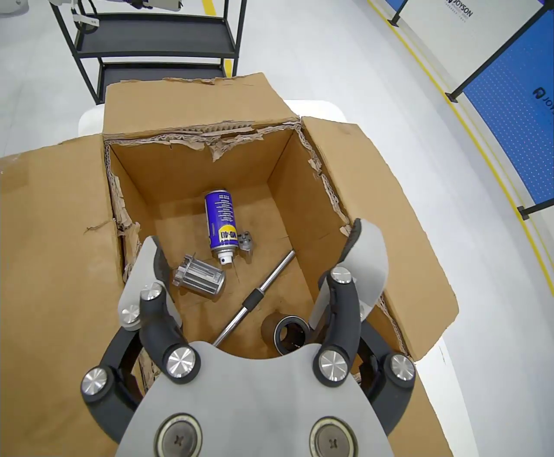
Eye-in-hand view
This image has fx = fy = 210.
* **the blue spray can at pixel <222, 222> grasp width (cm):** 4.3
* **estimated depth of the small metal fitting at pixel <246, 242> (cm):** 34.3
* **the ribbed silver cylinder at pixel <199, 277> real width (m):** 0.042
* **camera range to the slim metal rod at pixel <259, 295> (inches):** 12.5
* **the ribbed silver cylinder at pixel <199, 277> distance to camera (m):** 0.283
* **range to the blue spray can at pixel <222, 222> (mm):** 323
